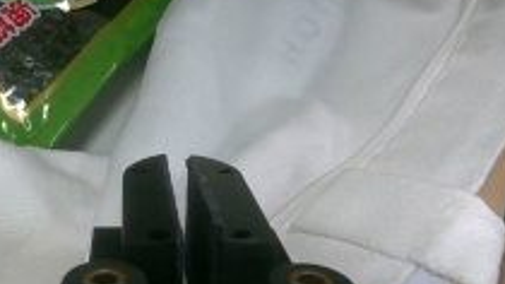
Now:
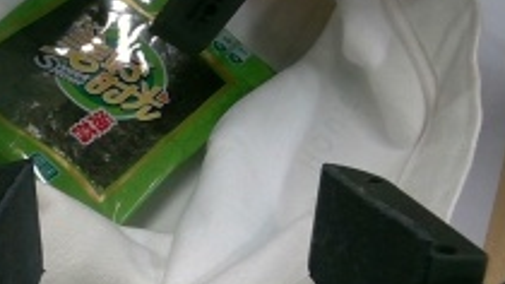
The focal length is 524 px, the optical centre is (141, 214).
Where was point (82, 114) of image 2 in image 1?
out of view
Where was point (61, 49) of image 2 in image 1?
out of view
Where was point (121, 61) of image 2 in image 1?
out of view
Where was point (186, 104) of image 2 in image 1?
out of view
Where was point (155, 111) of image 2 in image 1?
out of view
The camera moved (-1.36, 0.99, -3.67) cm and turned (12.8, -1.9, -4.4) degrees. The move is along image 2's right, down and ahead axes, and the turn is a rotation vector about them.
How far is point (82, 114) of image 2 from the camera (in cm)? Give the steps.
In image 1: out of view, so can't triangulate
Depth by eye ≈ 21.7 cm
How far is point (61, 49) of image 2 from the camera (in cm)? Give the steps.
In image 1: out of view, so can't triangulate
Depth by eye ≈ 23.1 cm
